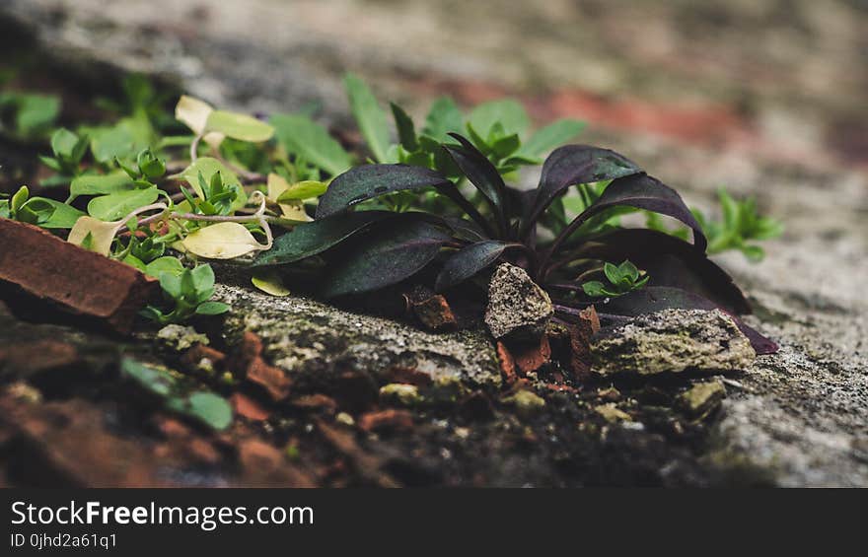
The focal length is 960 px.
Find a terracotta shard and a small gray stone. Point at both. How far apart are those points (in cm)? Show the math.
Terracotta shard: pixel (583, 341), depth ≈ 32.0 cm
Small gray stone: pixel (672, 343), depth ≈ 31.1 cm
Gap in the image plane ≈ 2.7 cm
Depth gap = 32.0 - 31.1 = 0.9 cm
Straight-line distance = √(gap in the image plane² + depth gap²) = √(2.7² + 0.9²) = 2.8 cm
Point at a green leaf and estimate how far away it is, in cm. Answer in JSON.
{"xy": [317, 237], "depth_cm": 32.3}
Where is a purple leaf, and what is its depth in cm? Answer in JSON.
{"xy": [679, 302], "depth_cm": 34.0}
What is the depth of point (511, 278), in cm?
31.7
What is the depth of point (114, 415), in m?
0.267
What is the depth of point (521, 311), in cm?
31.3
